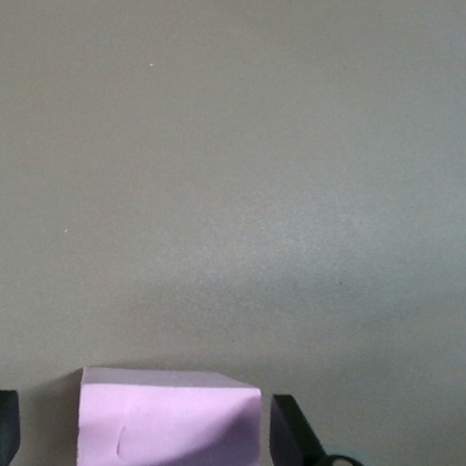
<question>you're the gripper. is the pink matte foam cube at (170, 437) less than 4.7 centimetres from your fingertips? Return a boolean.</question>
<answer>True</answer>
